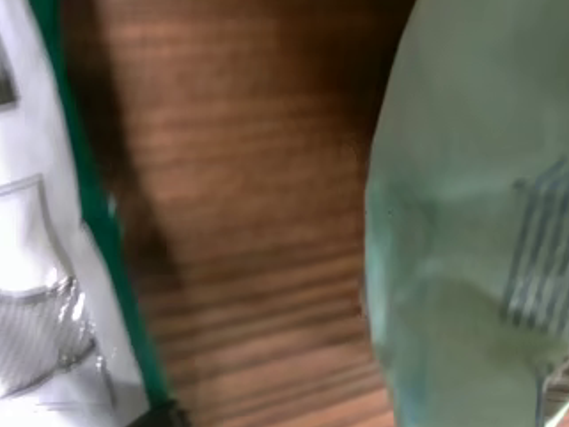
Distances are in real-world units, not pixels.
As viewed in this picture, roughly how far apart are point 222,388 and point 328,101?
6.2 centimetres

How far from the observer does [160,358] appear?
113mm

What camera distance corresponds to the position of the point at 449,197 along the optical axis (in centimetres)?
8.2

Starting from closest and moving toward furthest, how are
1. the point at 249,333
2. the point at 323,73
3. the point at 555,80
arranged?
1. the point at 555,80
2. the point at 323,73
3. the point at 249,333

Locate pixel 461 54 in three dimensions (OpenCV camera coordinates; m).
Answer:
(0.025, -0.022, 0.078)

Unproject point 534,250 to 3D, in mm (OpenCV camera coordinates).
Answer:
(37, 5, 80)

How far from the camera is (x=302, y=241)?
110 mm

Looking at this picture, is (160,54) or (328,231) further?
(328,231)

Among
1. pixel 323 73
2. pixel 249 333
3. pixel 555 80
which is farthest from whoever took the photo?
pixel 249 333

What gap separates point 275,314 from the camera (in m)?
0.116

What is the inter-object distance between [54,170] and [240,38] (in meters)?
0.033

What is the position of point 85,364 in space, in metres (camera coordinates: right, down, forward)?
(-0.028, 0.022, 0.088)

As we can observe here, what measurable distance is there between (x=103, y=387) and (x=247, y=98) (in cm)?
4.9

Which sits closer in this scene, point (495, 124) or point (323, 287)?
point (495, 124)

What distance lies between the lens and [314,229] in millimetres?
110

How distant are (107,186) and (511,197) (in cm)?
6.1

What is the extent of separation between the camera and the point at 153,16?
85mm

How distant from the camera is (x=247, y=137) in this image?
98 millimetres

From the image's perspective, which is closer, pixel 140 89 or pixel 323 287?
pixel 140 89

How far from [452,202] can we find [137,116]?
48 millimetres

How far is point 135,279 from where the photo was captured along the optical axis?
4.07 inches

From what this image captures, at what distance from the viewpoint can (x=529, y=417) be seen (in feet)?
0.285
